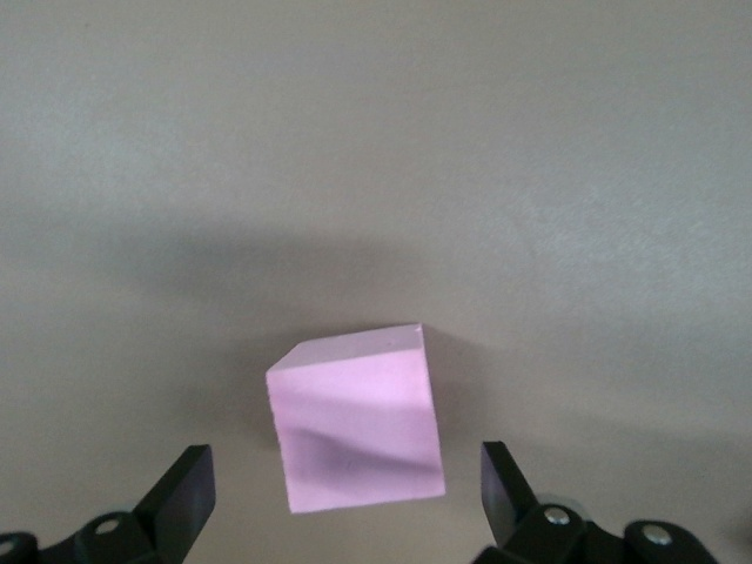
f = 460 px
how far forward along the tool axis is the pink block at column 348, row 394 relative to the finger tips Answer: Something like 1.3 cm.
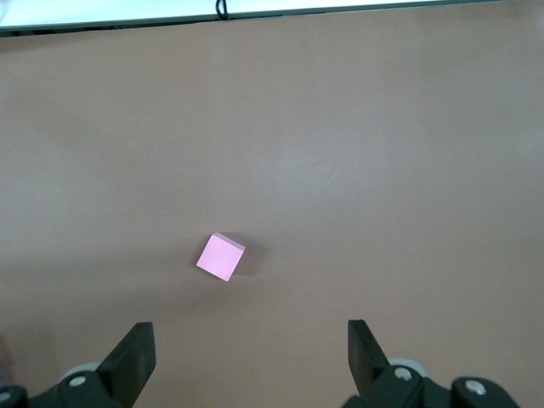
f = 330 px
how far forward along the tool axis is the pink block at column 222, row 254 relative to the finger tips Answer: Something like 39.8 cm.
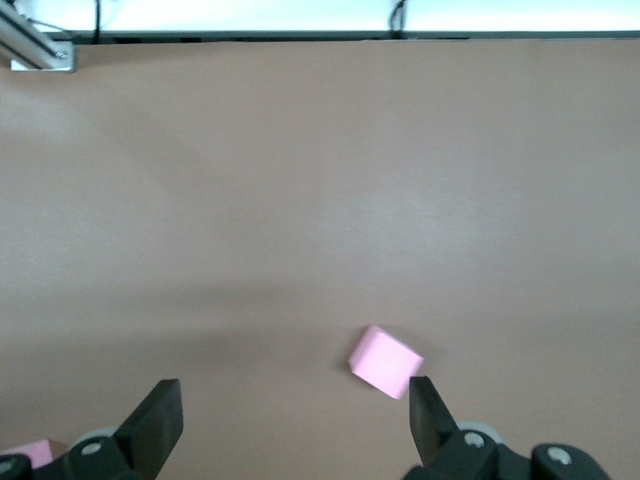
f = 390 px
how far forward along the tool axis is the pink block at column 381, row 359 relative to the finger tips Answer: Something like 29.5 cm.
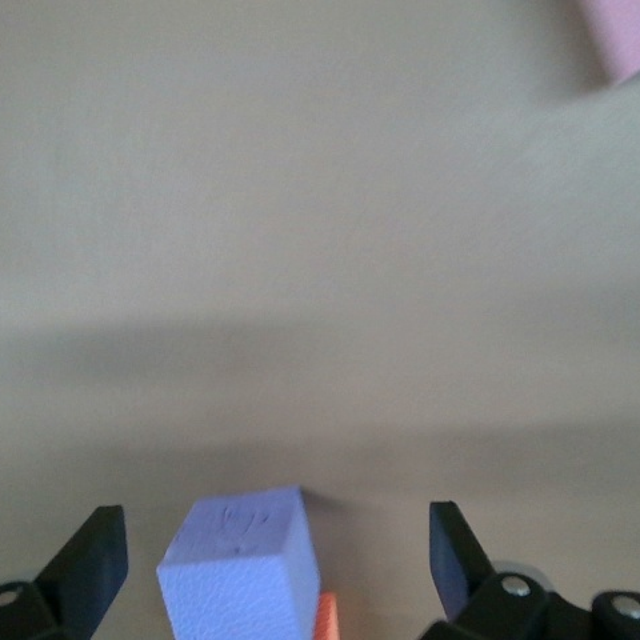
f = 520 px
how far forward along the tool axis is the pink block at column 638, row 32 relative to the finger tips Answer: Something like 6.0 cm.
